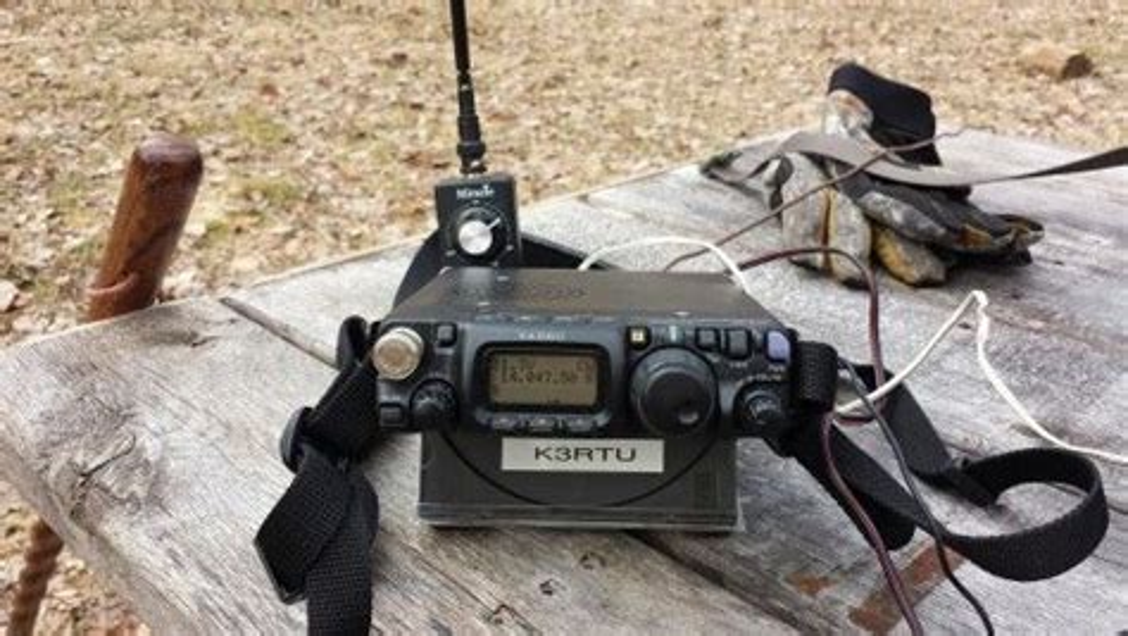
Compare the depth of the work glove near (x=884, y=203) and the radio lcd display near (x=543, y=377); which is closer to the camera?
the radio lcd display
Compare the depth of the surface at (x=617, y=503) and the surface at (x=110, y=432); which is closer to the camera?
the surface at (x=617, y=503)
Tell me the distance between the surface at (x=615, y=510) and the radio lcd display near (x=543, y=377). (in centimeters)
approx. 7.3 cm
